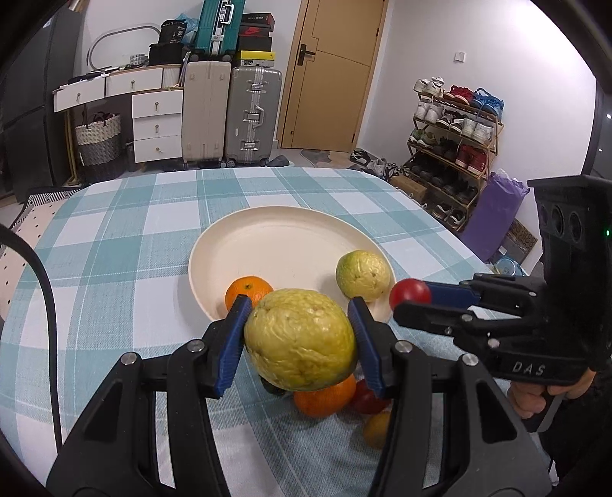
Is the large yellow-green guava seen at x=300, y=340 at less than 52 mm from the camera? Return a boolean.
false

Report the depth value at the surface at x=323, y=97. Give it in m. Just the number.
2.504

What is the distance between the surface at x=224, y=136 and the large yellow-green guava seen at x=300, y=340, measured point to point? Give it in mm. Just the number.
1950

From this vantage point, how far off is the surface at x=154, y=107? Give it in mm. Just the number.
1210

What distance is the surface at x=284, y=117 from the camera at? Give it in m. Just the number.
2.499

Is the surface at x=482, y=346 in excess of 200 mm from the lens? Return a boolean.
false

